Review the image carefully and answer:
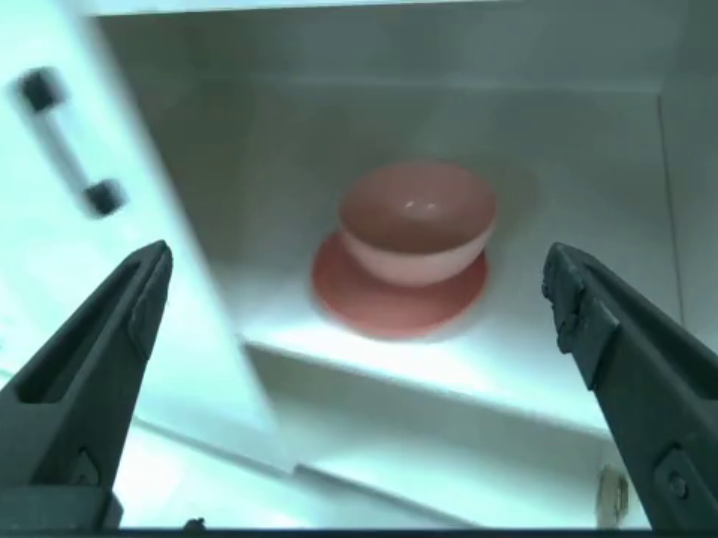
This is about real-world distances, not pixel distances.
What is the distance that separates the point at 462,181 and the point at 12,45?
0.37 meters

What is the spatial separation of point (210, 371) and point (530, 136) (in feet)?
1.45

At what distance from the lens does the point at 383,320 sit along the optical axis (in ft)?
1.42

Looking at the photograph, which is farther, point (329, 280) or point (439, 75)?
point (439, 75)

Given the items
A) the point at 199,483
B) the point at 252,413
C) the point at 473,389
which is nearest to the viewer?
the point at 473,389

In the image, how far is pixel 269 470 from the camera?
0.77 metres

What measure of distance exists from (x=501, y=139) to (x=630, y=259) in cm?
20.6

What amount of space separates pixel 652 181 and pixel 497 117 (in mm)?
188

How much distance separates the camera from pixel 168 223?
338mm

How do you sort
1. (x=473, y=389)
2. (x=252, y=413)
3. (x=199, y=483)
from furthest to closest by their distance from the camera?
(x=199, y=483), (x=252, y=413), (x=473, y=389)

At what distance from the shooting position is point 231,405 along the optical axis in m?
0.57

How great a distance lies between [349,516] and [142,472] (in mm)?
360

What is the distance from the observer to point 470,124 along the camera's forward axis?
605 millimetres

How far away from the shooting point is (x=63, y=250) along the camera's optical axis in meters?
0.42

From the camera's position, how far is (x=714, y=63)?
1.555 feet

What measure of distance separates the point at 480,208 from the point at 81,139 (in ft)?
1.06

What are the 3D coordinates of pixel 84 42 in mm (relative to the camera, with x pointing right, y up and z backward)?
(-138, 114, -234)

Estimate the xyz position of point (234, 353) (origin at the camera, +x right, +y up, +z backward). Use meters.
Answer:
(-0.119, -0.080, -0.455)

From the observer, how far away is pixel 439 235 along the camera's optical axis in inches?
19.01

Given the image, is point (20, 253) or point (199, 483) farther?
point (199, 483)

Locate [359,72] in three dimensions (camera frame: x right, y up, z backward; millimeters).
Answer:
(-1, 285, -710)

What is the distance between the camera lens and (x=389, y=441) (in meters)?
0.66
